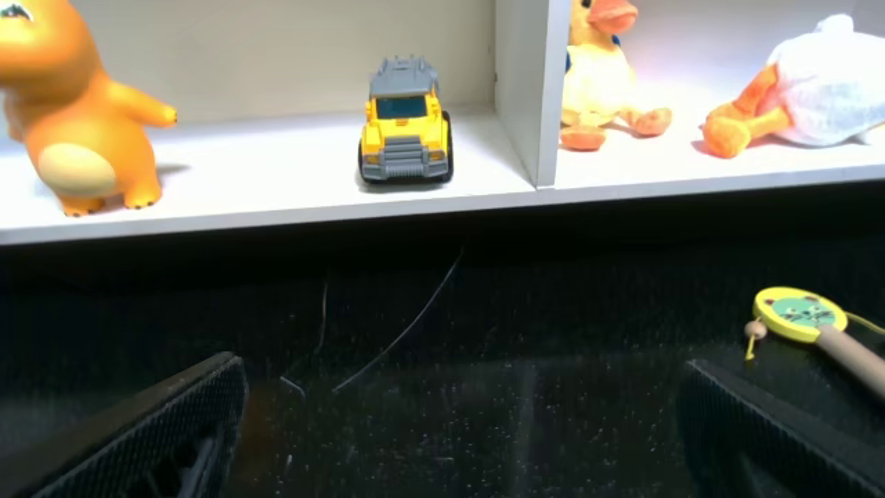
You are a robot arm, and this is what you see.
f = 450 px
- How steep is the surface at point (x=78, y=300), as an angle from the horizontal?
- ~0°
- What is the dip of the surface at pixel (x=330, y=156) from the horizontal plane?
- ~2°
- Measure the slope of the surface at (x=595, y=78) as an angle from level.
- ~65°
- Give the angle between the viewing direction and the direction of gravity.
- ~57°
